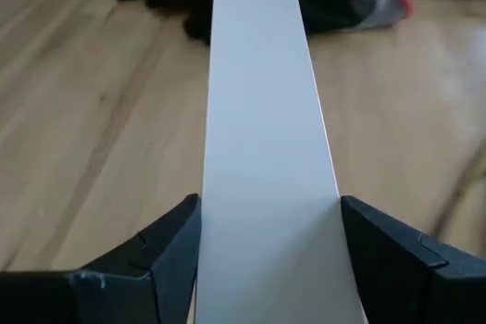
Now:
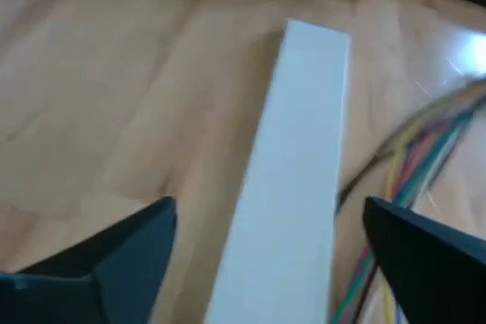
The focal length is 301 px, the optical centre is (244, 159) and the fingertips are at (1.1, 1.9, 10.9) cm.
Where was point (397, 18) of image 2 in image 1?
[439, 37]
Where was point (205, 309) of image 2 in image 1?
out of view
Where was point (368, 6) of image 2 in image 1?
[407, 31]
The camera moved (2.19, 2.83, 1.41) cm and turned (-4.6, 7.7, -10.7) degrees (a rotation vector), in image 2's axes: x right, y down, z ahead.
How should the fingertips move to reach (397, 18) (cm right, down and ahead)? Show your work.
In image 1: (439, 37)
Lens distortion: small
Corrected for the turn = (439, 37) rotated by (4.6, -7.7, 10.7) degrees = (411, 52)
Disparity in y = 52 - 18 = 34 px
Pixels from centre = 52 - 159 = -107 px
Depth = (focal length · move down - pixels from centre · move ahead) / disparity = (301 · 2.83 - (-107) · 1.41) / 34 = (851.83 - (-150.87)) / 34 = 1002.7 / 34 = 29.5 cm
Right of the camera ≈ 15.2 cm
Down from the camera ≈ -13.9 cm
Offset = (right, down, depth) - fingertips = (15.2, -13.9, 29.5) - (1.1, 1.9, 10.9) = (14.1, -15.8, 18.6) cm
Would closing now pinch that exact spot? no
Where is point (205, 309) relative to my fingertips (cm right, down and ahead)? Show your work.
In image 1: out of view, so can't triangulate
Estimated depth ≈ 13.1 cm
Right of the camera = (x - centre x) · depth / focal length = (205 - 244) · 13.1 / 301 = -1.7 cm
Down from the camera = (y - centre y) · depth / focal length = (309 - 159) · 13.1 / 301 = 6.5 cm
Offset = (right, down, depth) - fingertips = (-1.7, 6.5, 13.1) - (1.1, 1.9, 10.9) = (-2.8, 4.6, 2.2) cm
Would closing now pinch that exact spot? no
